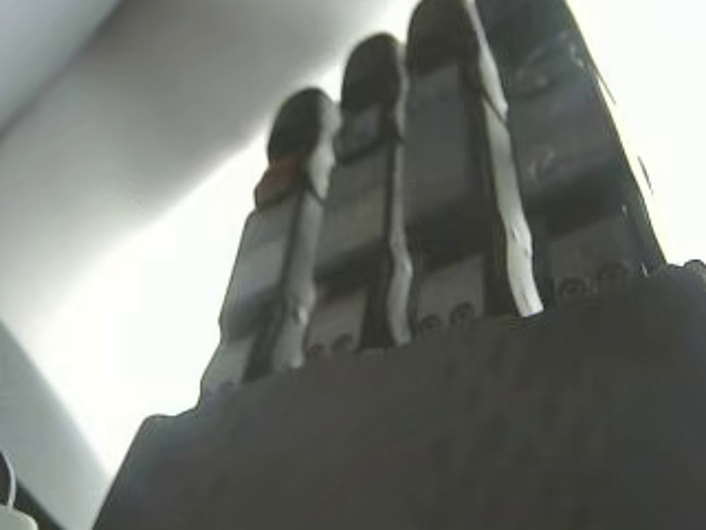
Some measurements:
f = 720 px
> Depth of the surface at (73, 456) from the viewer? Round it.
51 centimeters or so.
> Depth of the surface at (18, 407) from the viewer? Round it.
50 centimeters or so.
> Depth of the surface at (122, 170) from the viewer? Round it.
41 centimeters or so.
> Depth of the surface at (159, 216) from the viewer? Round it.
41 centimeters or so.
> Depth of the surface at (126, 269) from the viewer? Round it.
43 centimeters or so.
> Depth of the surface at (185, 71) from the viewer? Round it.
37 centimeters or so.
